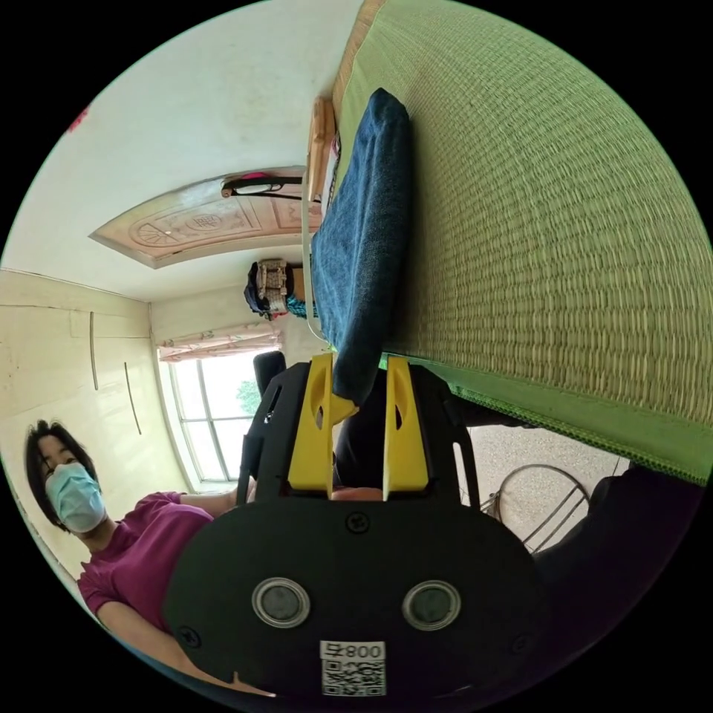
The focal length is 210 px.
Which object, pixel [217, 254] or pixel [198, 421], has more distance to the camera?
Pixel [198, 421].

Can you tell how far pixel [197, 300] is from the camera?
It's about 2.75 m away.

Determine the additional camera distance of pixel [294, 222] over pixel [320, 466].
It's 1.58 m deeper.

Pixel [408, 481]: less than 0.025 m from camera?
No.

